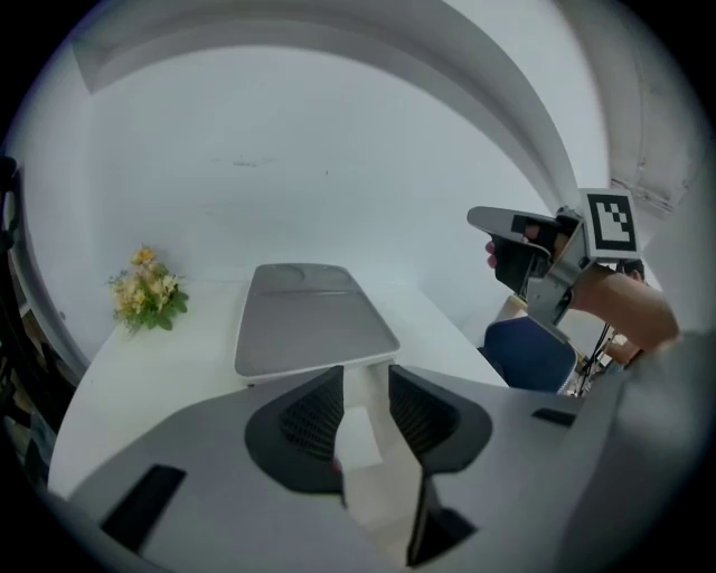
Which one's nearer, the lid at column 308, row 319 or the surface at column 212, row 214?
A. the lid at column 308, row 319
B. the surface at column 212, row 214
A
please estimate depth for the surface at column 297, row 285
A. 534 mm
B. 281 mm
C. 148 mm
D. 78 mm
B
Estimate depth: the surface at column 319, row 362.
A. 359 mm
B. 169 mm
B
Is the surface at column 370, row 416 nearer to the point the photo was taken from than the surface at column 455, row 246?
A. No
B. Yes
B
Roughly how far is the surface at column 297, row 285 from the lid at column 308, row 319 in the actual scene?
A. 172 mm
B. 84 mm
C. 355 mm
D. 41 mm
B
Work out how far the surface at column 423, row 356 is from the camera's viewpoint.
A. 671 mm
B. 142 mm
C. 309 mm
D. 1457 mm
C
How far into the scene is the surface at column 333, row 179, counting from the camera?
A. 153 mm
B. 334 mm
B
